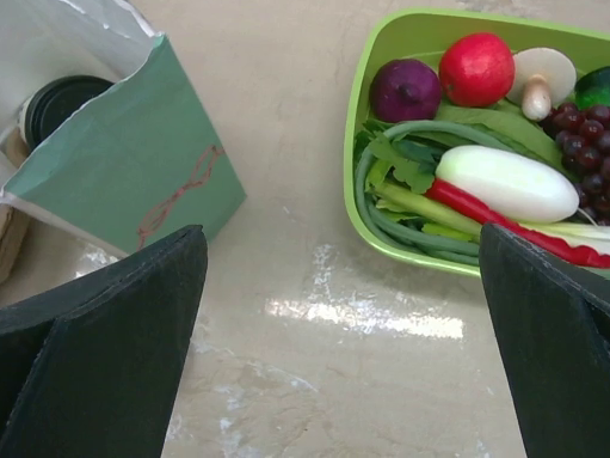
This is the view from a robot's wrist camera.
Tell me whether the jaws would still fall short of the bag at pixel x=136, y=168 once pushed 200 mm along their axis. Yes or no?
No

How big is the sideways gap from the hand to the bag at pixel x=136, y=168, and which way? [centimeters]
Left: 12.5 cm

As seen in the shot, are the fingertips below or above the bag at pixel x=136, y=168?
Below

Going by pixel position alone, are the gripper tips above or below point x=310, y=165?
Below

